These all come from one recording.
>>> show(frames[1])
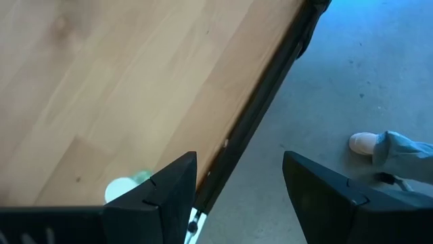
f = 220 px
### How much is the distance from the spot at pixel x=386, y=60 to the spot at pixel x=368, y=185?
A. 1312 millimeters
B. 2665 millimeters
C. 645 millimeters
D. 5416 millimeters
C. 645 millimeters

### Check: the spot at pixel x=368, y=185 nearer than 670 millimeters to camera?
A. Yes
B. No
B. No

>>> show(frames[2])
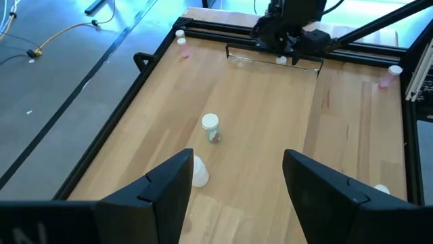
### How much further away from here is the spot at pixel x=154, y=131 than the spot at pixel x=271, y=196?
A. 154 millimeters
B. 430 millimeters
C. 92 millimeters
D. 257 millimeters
D. 257 millimeters

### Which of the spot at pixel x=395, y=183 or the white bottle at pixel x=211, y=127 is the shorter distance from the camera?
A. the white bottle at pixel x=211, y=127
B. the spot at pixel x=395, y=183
A. the white bottle at pixel x=211, y=127

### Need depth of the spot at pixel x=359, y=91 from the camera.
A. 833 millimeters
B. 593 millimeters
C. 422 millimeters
B. 593 millimeters

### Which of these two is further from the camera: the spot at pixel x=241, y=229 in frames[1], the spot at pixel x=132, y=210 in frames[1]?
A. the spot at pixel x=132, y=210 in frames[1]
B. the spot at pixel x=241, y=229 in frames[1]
B. the spot at pixel x=241, y=229 in frames[1]

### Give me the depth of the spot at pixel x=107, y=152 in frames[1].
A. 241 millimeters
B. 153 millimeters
A. 241 millimeters

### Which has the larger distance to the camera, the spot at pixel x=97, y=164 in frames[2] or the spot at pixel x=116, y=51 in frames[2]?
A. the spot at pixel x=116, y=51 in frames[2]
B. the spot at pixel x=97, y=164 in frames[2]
A. the spot at pixel x=116, y=51 in frames[2]

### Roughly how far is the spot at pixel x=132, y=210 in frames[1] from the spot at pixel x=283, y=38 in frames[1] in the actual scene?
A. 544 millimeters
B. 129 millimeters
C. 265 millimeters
C. 265 millimeters

